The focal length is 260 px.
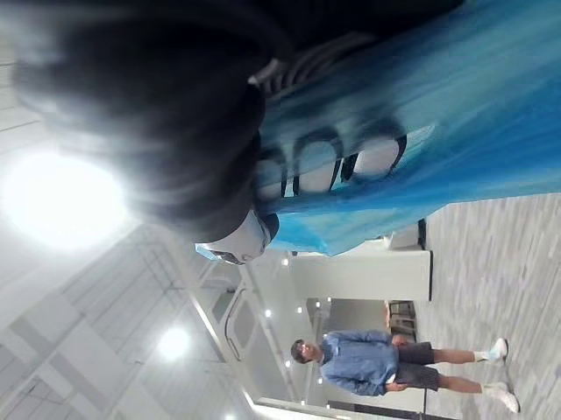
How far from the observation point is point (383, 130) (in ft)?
0.323

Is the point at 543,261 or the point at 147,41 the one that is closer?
the point at 147,41

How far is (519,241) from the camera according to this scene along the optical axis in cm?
155.5

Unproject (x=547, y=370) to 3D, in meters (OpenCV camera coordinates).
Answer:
(1.429, 0.786, 1.322)

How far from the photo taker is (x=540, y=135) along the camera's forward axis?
3.70 inches

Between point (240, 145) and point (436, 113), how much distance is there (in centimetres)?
7.7

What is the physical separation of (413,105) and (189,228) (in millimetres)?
86

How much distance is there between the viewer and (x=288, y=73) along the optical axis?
0.065m

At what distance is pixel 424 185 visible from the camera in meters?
0.122

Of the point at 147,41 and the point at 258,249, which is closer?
the point at 147,41

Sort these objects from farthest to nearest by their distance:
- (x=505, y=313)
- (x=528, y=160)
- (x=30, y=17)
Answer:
(x=505, y=313)
(x=528, y=160)
(x=30, y=17)

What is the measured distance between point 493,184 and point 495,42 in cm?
6.5

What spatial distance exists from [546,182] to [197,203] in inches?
5.60

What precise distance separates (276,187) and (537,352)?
209.4cm

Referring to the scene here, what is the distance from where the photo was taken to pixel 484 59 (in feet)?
0.245

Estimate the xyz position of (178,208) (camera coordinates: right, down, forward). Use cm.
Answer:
(-2.6, -0.3, 7.4)

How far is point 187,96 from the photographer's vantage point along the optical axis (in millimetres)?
48

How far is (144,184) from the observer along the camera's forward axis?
0.214 ft

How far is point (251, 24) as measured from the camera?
0.046 m

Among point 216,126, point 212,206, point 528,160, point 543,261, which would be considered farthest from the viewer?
point 543,261

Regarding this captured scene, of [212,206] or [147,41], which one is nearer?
[147,41]

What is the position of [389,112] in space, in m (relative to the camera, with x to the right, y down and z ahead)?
(0.040, -0.037, 0.091)

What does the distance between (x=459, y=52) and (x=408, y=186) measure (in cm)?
6.0
